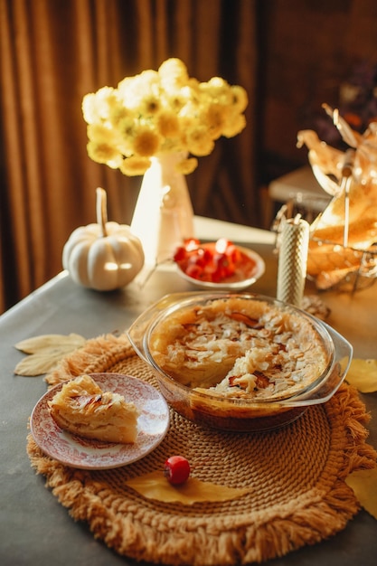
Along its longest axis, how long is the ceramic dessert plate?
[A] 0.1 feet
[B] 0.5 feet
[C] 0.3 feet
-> B
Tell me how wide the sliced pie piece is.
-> 0.2 feet.
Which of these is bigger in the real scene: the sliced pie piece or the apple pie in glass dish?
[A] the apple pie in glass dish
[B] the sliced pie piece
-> A
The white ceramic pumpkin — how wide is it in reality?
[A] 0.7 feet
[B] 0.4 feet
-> B
